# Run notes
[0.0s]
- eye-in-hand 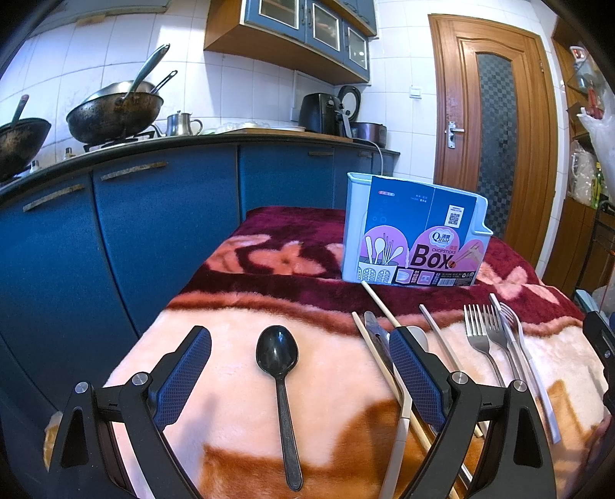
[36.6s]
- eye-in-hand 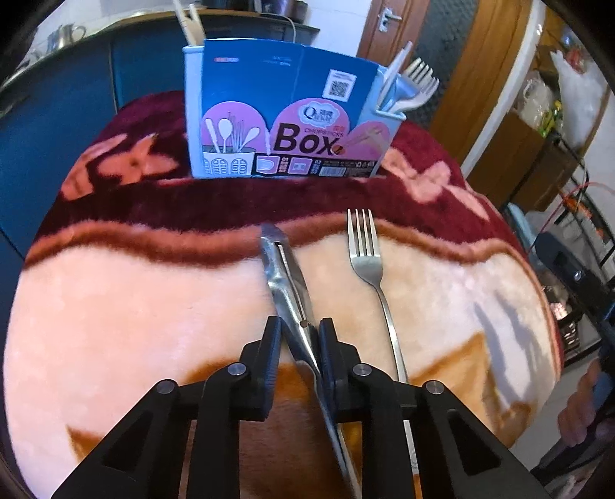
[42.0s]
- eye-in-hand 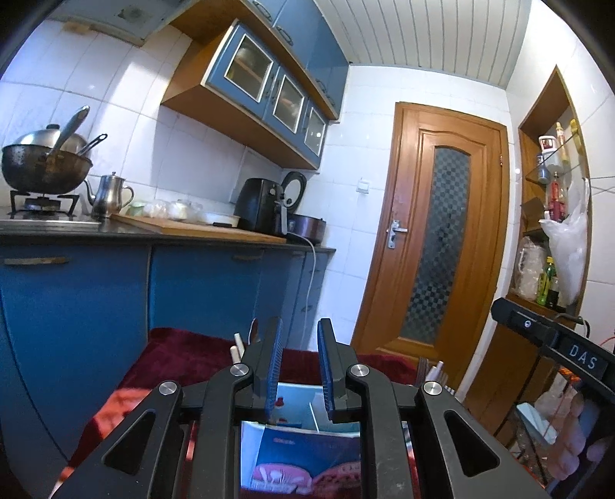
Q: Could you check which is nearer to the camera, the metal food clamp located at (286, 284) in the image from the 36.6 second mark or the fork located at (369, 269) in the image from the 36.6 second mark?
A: metal food clamp
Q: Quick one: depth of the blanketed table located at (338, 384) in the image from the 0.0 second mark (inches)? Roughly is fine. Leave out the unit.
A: 6
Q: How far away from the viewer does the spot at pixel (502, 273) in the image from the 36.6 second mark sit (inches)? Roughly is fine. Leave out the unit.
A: 7
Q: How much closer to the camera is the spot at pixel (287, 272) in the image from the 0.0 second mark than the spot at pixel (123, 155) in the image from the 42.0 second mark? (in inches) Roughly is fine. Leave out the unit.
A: 14
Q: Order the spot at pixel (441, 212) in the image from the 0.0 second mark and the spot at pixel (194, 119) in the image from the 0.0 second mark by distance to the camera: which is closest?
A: spot at pixel (441, 212) in the image from the 0.0 second mark
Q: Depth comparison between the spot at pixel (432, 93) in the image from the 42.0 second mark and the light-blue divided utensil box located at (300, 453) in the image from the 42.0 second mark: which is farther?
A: spot at pixel (432, 93) in the image from the 42.0 second mark
